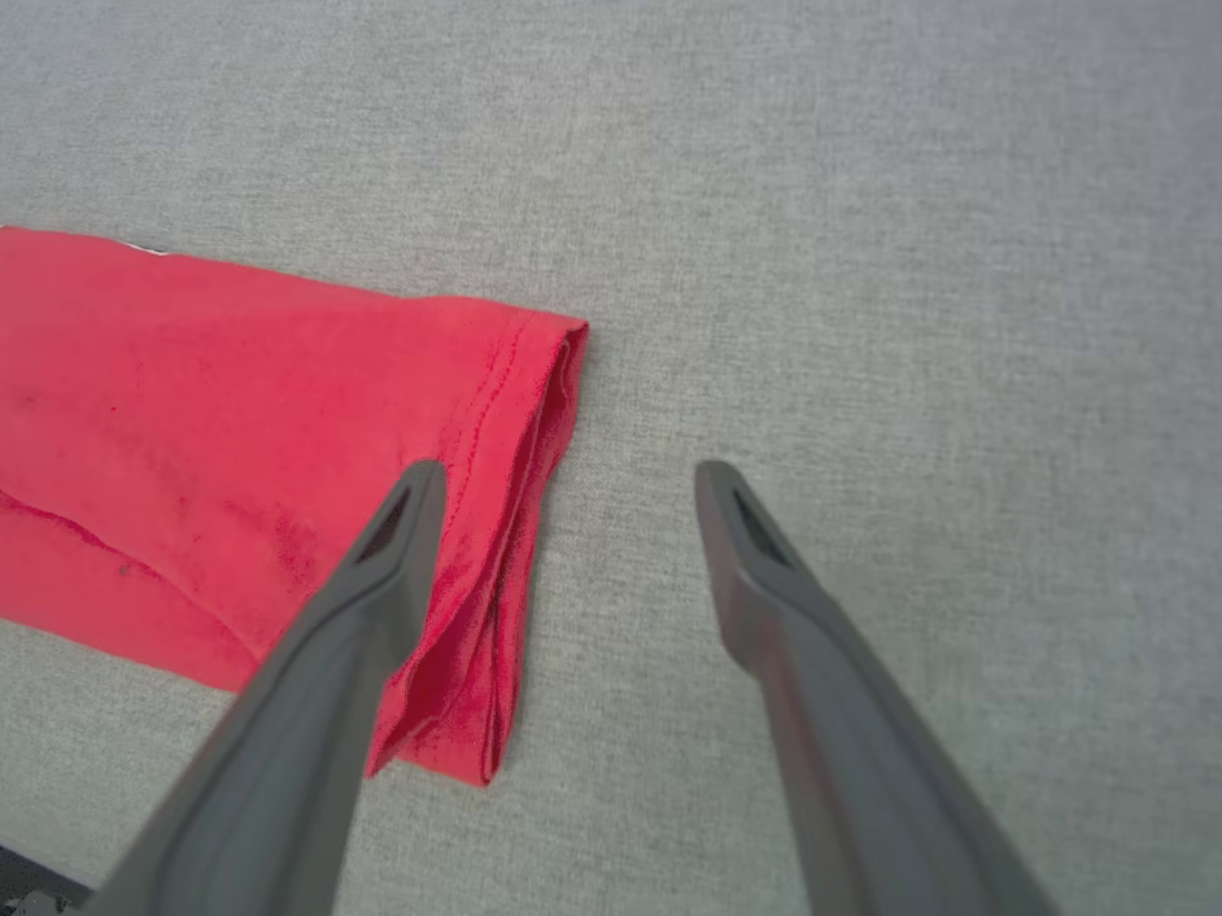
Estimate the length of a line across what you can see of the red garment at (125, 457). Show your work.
Real size ≈ 13.1 cm
Edge pixels: (89, 645), (165, 255)
Size in the image = √((165 - 89)² + (645 - 255)²) = 397 px
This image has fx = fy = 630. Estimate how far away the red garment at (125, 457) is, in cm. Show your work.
Distance = focal length · real size / size in the image = 630 · 13.1 / 397 = 20.8 cm
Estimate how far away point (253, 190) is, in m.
0.224
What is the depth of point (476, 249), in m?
0.198
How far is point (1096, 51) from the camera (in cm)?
17.8
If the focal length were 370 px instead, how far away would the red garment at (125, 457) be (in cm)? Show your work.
Distance = focal length · real size / size in the image = 370 · 13.1 / 397 = 12.2 cm
